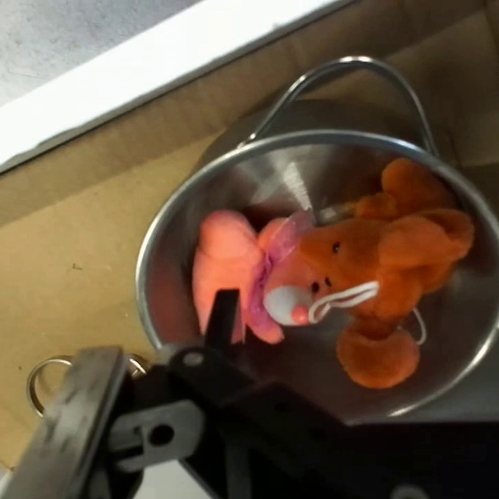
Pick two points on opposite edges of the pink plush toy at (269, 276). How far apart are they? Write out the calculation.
True size ≈ 4.6 cm
Endpoints: (192, 275), (314, 278)
Size in pixels = √((314 - 192)² + (278 - 275)²) = 122 px
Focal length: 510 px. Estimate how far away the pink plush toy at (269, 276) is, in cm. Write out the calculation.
Depth = focal length × true size / size in pixels = 510 × 4.6 / 122 = 19.2 cm
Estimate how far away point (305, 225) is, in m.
0.19
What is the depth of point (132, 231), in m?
0.21
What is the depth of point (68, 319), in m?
0.24
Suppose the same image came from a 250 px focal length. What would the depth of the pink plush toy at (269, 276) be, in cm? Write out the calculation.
Depth = focal length × true size / size in pixels = 250 × 4.6 / 122 = 9.4 cm
